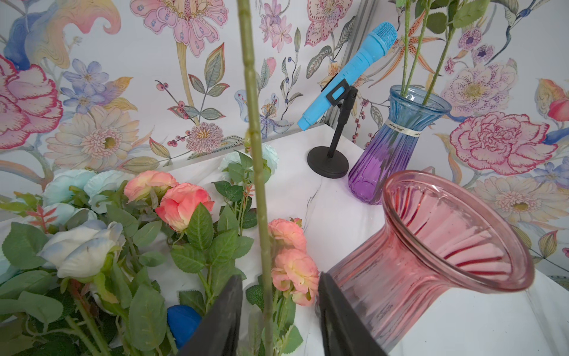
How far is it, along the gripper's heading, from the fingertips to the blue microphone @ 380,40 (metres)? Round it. about 0.35 m
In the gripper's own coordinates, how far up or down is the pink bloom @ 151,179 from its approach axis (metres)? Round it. 0.06 m down
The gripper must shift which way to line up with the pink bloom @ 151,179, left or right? left
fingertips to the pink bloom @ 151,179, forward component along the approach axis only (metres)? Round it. about 0.21 m
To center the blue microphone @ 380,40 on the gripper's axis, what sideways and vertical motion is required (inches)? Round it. 7 in to the right, then 5 in up
